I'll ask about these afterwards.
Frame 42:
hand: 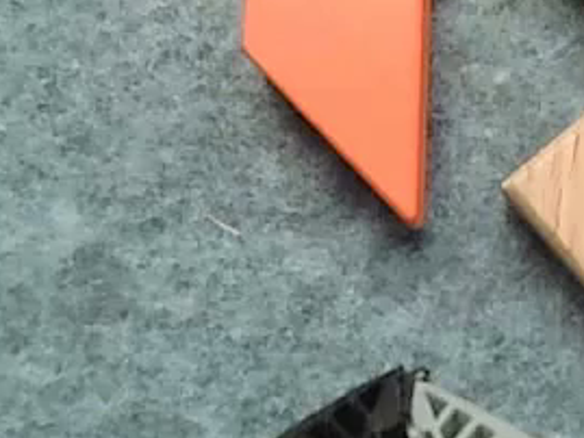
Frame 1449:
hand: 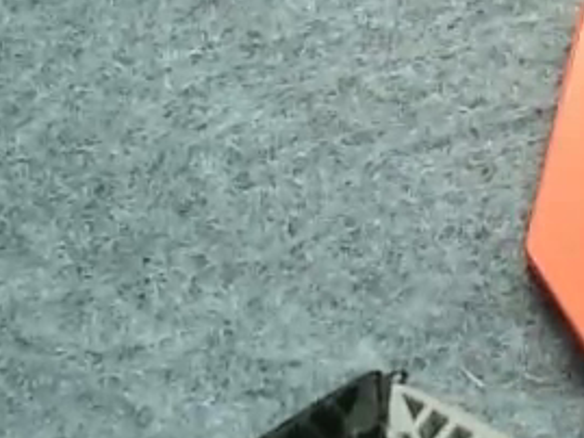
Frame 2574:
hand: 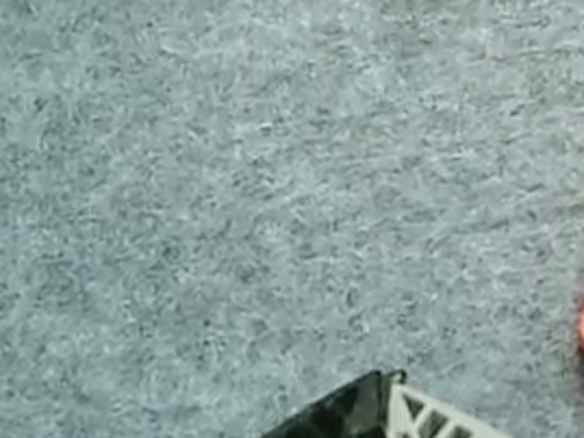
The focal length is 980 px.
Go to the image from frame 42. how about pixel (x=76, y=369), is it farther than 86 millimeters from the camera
Yep.
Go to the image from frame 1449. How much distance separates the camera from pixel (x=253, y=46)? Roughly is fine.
195 millimeters.
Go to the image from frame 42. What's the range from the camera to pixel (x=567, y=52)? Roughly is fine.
137 millimeters.
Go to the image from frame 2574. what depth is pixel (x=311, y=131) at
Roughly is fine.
201 millimeters.
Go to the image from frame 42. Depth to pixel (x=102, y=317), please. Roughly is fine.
148 millimeters.
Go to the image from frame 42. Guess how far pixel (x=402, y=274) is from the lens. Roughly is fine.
139 millimeters.
